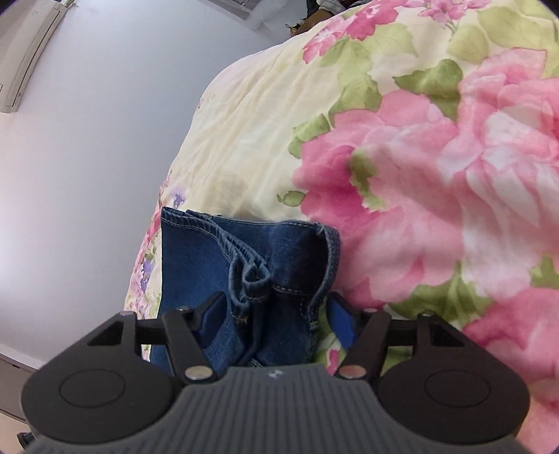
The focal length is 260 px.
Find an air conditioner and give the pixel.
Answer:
(27, 52)

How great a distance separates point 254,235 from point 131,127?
67.45 inches

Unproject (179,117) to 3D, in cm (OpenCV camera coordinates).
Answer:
(-64.2, -78.4, 152.5)

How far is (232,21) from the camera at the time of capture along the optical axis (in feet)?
4.492

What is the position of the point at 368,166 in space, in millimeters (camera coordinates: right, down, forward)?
(49, -37, 131)

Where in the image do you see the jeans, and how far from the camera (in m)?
(265, 265), 0.150 m

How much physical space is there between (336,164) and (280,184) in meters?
0.059

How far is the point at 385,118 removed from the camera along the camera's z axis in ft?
0.439

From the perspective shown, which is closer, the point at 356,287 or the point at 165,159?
the point at 356,287

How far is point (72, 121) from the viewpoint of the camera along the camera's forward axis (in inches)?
48.02

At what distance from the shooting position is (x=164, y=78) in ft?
4.500

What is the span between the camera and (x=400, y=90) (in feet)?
0.418

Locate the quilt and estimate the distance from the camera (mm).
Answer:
(436, 174), 98 mm

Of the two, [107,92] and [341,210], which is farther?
[107,92]

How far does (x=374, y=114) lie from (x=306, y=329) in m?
0.131

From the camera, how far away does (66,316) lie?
65.18 inches

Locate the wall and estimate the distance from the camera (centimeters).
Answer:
[87, 157], 136.6 centimeters

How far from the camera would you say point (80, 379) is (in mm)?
44

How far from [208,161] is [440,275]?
1.263 ft

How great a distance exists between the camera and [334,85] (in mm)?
168
